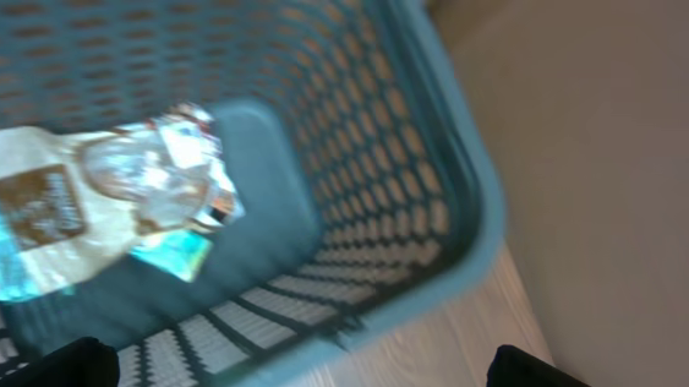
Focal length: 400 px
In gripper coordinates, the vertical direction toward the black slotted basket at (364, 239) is down.
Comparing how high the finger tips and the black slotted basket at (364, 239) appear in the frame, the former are lower.
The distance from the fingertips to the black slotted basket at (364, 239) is 33.7 cm.
